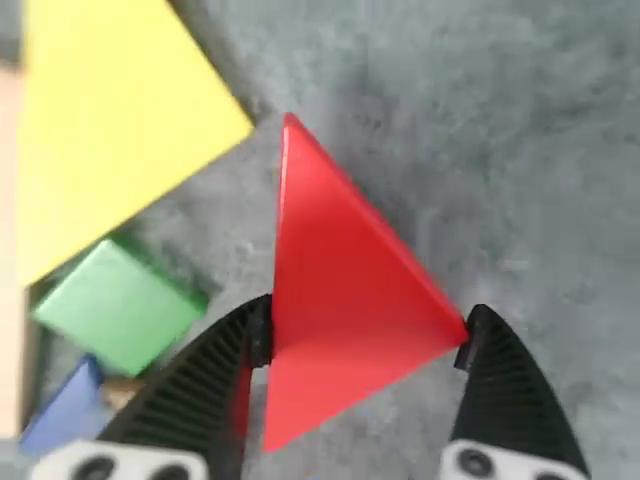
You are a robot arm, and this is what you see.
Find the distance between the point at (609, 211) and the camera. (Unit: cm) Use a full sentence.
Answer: From the lens, the point at (609, 211) is about 12.1 centimetres away.
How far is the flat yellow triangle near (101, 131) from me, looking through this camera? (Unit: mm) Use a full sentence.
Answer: In camera coordinates, the flat yellow triangle near (101, 131) has a depth of 109 millimetres.
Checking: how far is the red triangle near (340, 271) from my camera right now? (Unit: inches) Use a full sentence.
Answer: Along the camera's viewing axis, the red triangle near (340, 271) is 4.1 inches out.
